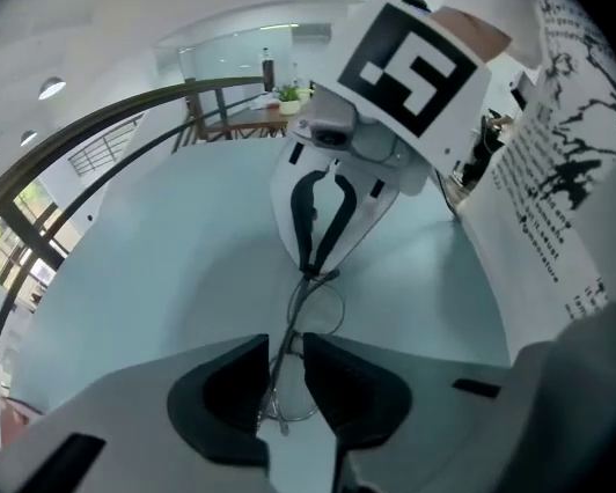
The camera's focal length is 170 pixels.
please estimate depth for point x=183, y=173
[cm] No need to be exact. Estimated at 39 centimeters.
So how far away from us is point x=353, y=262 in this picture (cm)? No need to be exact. Around 21 centimeters.
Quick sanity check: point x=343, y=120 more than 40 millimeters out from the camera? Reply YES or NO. YES.
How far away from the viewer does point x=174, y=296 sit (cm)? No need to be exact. Point x=174, y=296 sits about 16 centimeters away.
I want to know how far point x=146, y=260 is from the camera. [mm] I'd say 191 millimeters.
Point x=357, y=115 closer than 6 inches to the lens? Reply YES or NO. YES.
